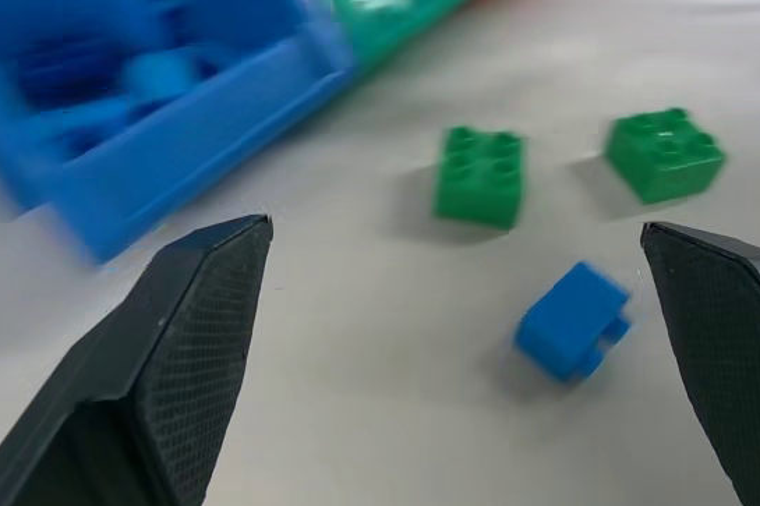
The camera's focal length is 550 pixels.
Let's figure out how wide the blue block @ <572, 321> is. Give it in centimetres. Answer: Approx. 3.5 cm.
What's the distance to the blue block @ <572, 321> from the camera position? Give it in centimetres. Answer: Approx. 16.3 cm.
